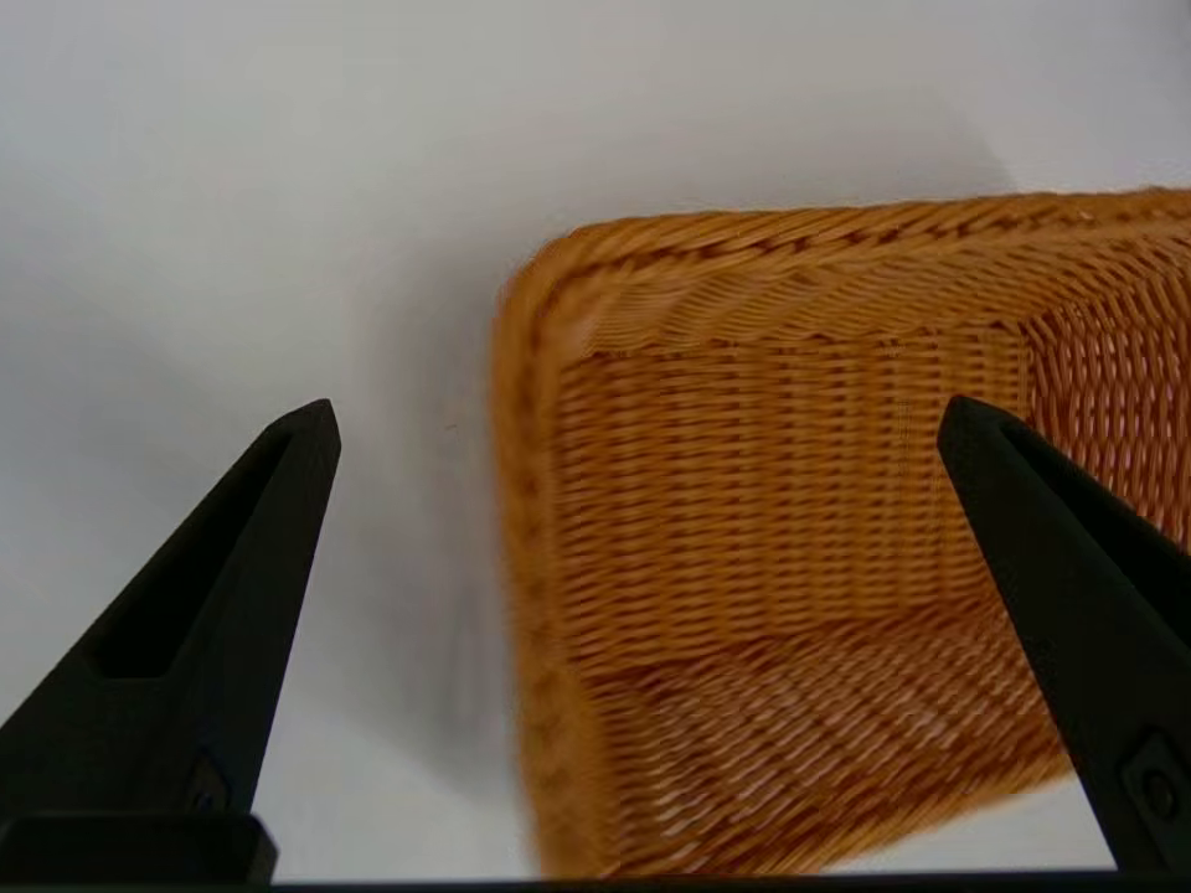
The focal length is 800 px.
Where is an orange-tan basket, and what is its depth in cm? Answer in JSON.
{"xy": [891, 535], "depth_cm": 32.2}
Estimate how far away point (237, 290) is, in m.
0.237
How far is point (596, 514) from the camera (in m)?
0.279
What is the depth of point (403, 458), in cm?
26.5
